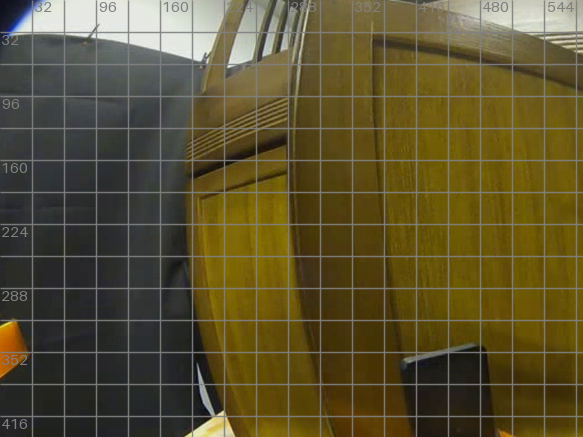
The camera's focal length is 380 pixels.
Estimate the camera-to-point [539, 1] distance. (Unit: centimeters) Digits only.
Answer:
26.3
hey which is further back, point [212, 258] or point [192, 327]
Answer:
point [192, 327]
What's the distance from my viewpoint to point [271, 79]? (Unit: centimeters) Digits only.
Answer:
45.7
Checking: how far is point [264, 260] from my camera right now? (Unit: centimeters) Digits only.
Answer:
42.8
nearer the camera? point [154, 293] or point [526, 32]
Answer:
point [526, 32]
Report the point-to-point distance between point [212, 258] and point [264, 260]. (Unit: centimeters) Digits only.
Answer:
10.0
